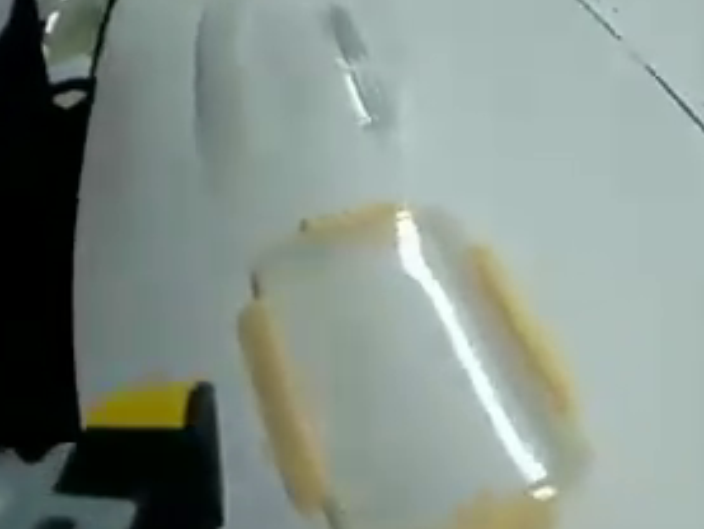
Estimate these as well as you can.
| the box near 405,387 range from camera | 29.9 centimeters. |
| the lid near 303,69 depth from viewpoint | 45.9 centimeters. |
| depth reading for the surface at 644,334 | 31.5 centimeters. |
